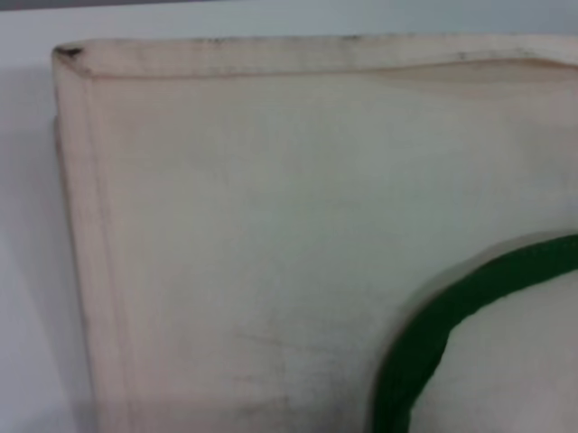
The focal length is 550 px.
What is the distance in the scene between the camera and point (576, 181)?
11.16 inches
